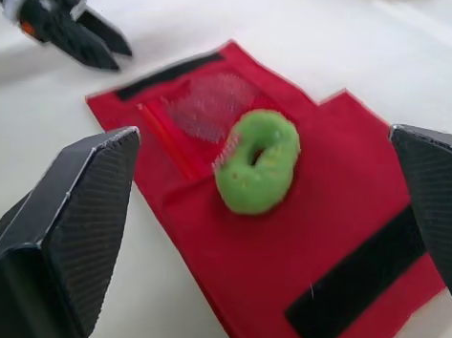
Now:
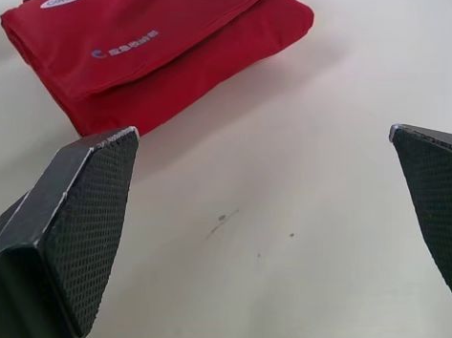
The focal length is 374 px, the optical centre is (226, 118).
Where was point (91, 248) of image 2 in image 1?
on the gripper
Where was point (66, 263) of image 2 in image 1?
on the gripper
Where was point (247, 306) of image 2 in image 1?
out of view
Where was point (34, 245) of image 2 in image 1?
on the gripper
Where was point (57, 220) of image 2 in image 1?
on the gripper
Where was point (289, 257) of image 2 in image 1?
out of view
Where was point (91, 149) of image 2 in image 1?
on the gripper
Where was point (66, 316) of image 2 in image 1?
on the gripper
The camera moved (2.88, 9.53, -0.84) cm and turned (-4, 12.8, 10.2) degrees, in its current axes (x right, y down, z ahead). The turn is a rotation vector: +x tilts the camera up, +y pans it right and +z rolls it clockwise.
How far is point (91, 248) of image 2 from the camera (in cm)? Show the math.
Same point in image 1: it moves with the camera, so can't triangulate
Estimated depth ≈ 6.9 cm
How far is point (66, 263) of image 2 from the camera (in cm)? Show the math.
Same point in image 1: it moves with the camera, so can't triangulate
Estimated depth ≈ 6.2 cm
